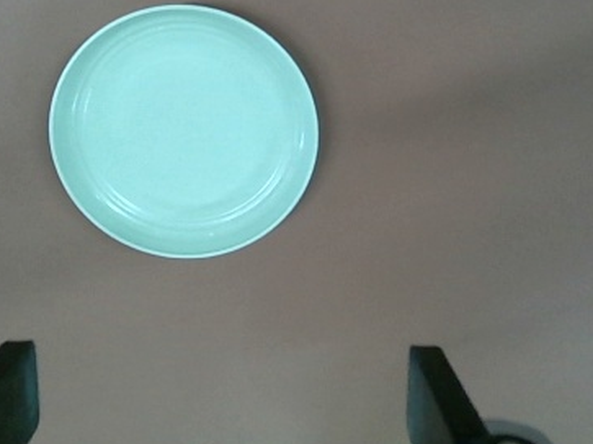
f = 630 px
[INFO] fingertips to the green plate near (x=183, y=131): Left: 2.1 in, then up: 0.8 in, then forward: 12.9 in.
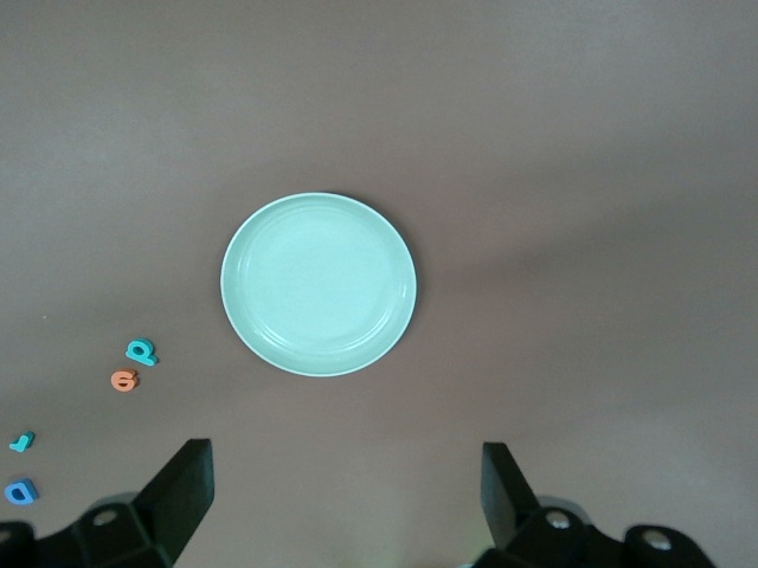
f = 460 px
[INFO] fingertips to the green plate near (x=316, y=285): Left: 2.2 in, then up: 0.9 in, then forward: 12.9 in.
